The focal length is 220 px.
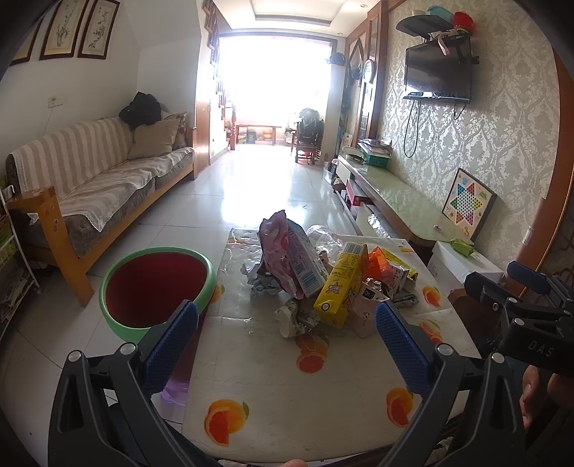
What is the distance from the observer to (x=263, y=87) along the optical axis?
11.662 feet

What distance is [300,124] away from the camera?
9.888 feet

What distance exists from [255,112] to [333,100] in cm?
194.1

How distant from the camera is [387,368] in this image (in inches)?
11.29

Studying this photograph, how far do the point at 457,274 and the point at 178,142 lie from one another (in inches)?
94.45

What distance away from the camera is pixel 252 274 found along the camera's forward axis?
0.394 m

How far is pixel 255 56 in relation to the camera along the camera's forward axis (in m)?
3.134

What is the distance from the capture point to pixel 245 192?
2.043 m

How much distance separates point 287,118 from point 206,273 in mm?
4582

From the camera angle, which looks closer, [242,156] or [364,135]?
[364,135]

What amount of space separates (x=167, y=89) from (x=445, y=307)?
283.0 centimetres

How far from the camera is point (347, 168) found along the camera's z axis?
174.3cm

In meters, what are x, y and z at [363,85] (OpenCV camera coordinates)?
(0.887, -1.828, 1.996)

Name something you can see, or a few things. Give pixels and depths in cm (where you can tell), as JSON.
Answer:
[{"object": "pink wrapper", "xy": [276, 248], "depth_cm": 34.9}, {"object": "table", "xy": [287, 388], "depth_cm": 25.9}, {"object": "yellow carton", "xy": [341, 287], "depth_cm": 30.5}, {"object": "striped sofa", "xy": [90, 187]}]

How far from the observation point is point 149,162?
4.800ft

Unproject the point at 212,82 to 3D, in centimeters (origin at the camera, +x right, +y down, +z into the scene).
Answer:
(-98.9, -209.2, 222.4)

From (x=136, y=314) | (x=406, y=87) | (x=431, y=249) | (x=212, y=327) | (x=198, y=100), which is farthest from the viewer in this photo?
(x=198, y=100)

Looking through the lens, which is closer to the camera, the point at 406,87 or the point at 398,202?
the point at 398,202
